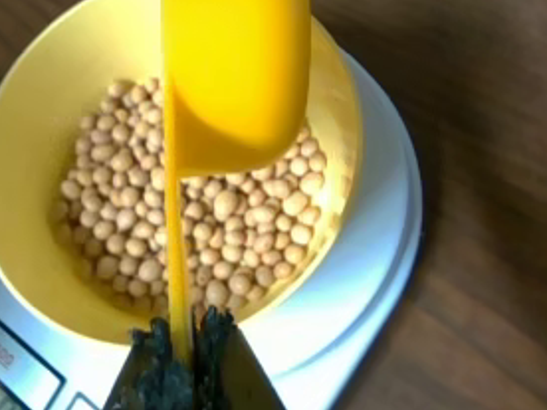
range to the bright yellow scoop at pixel (234, 36): 0.115 m
depth of the pale-yellow bowl at pixel (14, 147): 0.203 m
the spot at (401, 258) camera distance: 0.224 m
the spot at (30, 195) distance from viewpoint: 0.207 m
the spot at (320, 4) distance to camera: 0.287 m
